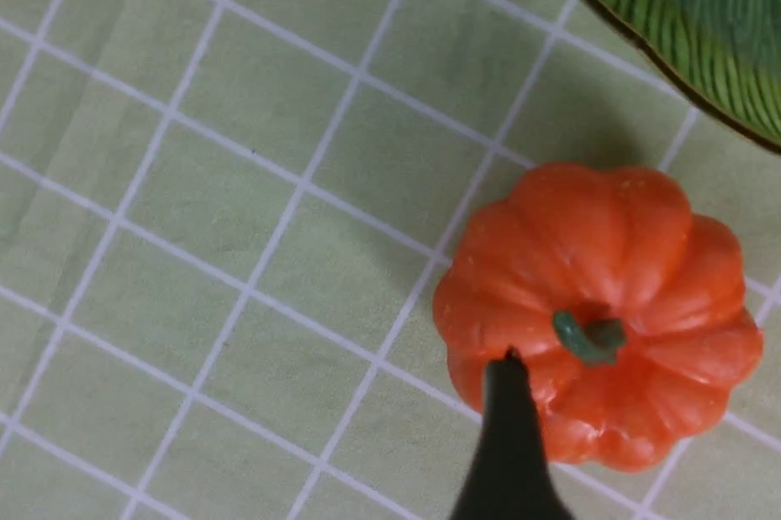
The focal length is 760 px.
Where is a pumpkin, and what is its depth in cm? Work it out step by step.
Position in the image: (591, 286)
Edge pixels: (468, 223), (727, 399)
Size in pixels = √((727 - 468)² + (399 - 223)²) = 313 px
Real size ≈ 8.0 cm
Depth = focal length × real size / size in pixels = 760 × 8.0 / 313 = 19.4 cm
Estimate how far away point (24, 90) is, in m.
0.255
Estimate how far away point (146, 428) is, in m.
0.260
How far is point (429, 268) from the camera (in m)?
0.248
